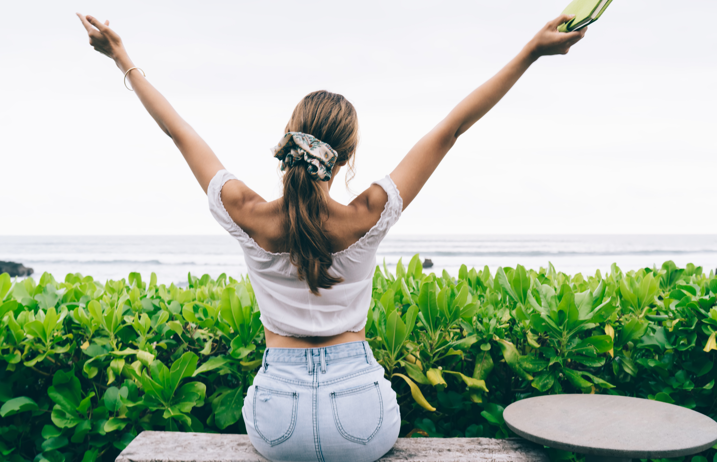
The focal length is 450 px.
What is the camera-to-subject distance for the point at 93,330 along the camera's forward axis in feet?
7.26

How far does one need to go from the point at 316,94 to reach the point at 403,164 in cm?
48

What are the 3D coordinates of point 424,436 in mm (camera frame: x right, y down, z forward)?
(304, 944, 2072)

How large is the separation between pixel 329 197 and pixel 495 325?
1.00 meters

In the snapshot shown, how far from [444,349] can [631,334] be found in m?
0.90

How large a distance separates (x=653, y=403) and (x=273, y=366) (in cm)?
156

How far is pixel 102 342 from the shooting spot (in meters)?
2.19

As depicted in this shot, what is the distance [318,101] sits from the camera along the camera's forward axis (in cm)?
175

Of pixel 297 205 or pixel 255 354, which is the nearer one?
pixel 297 205

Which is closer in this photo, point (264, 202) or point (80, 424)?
point (264, 202)

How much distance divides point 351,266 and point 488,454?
87 centimetres

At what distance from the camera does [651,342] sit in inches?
86.0

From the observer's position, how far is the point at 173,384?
76.3 inches

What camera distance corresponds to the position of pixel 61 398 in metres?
2.10

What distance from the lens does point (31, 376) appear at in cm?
226

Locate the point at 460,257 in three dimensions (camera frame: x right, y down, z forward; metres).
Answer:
(7.10, 1.86, 31.41)

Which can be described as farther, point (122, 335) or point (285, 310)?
point (122, 335)

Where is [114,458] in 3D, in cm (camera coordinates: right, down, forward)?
(-117, 109, 217)

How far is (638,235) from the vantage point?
6556 centimetres

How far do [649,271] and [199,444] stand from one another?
315 cm

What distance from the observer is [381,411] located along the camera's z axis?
1.60m
